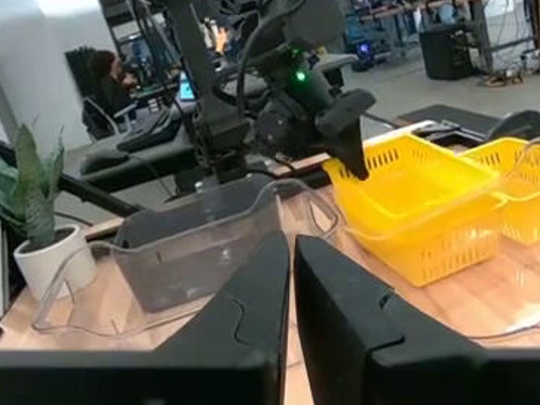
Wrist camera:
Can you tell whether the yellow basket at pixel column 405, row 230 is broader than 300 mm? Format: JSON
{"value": false}

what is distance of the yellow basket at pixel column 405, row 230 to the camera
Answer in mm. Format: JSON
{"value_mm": 430}

